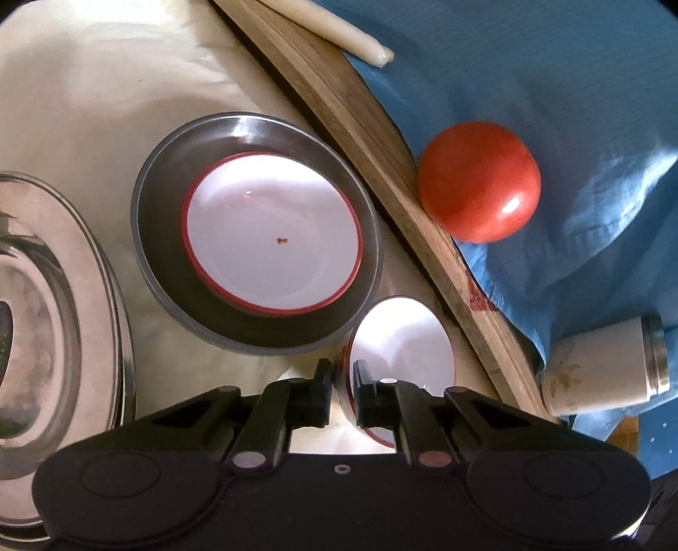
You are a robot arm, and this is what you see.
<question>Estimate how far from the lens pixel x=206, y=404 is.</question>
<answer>0.084 m</answer>
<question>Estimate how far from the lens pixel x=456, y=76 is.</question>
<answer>0.168 m</answer>
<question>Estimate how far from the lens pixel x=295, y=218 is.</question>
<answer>0.161 m</answer>
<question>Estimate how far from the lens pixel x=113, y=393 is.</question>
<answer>0.088 m</answer>
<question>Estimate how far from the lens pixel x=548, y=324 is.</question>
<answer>0.201 m</answer>
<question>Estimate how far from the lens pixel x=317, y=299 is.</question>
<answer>0.142 m</answer>
